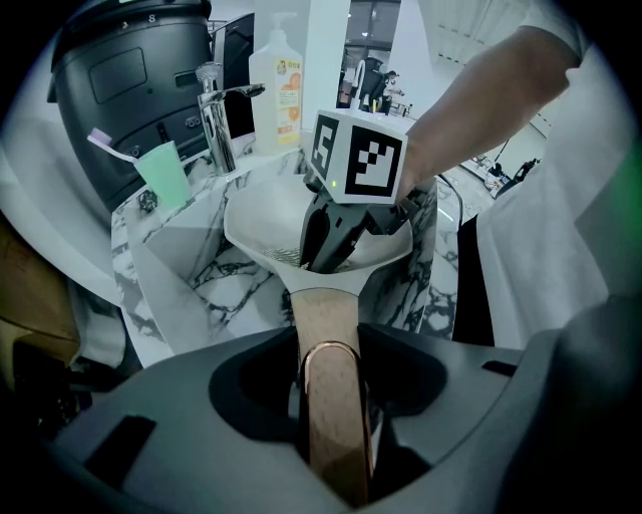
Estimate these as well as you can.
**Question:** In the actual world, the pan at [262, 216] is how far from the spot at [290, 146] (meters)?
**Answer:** Approximately 0.185 meters.

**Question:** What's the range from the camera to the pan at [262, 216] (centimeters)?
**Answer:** Roughly 30.1 centimeters from the viewpoint.

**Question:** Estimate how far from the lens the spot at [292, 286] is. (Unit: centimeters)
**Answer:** Estimated at 12.3 centimeters.

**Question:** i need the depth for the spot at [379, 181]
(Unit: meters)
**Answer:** The camera is 0.114 meters from the spot at [379, 181].

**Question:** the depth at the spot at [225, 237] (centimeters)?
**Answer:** Maybe 28.5 centimeters.

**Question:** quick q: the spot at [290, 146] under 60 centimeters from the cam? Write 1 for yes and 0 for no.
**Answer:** 1

